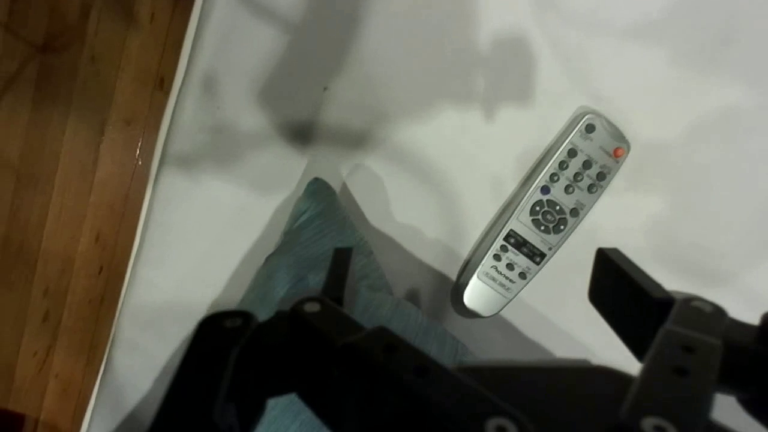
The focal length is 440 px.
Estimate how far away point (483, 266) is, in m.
0.31
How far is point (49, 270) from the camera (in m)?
0.89
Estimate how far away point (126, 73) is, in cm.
83.4
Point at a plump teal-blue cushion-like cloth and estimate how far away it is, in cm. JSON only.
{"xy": [321, 230], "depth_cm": 25.7}
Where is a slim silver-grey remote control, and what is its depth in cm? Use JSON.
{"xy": [566, 180], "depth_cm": 30.8}
